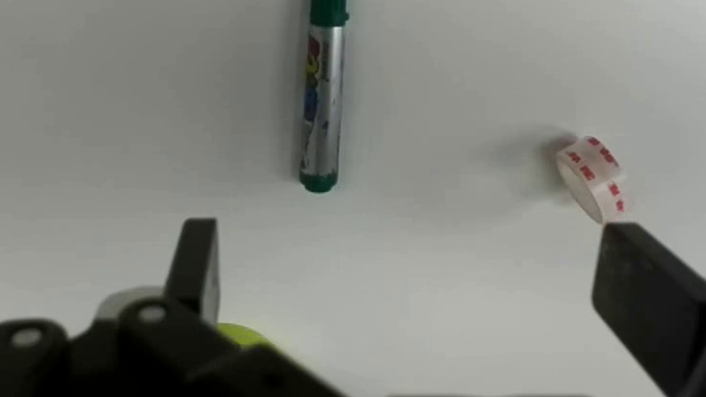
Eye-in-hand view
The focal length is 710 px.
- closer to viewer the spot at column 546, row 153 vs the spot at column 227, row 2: spot at column 227, row 2
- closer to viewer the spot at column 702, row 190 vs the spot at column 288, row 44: spot at column 288, row 44
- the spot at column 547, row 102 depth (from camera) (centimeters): 38.1
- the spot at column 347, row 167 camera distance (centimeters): 37.5
